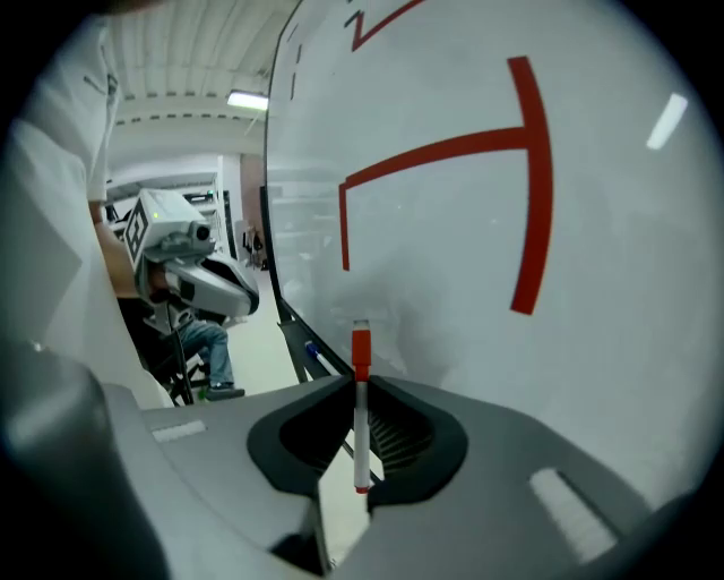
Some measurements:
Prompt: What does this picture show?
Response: A gripper holds a marker in front of a whiteboard with thick red lines on it, while a person in a white top holds another gripper-like device on the left.

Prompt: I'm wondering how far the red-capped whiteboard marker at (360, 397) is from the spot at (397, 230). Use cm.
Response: 11.3

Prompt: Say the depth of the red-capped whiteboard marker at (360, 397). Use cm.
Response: 10.4

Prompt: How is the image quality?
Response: The room is well lit, but the fisheye view is somewhat soft, with dark corners and a blurry lower left edge.

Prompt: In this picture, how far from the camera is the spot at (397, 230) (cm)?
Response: 10.6

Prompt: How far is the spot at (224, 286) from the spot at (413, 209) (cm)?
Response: 17.4

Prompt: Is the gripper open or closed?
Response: Closed on an object

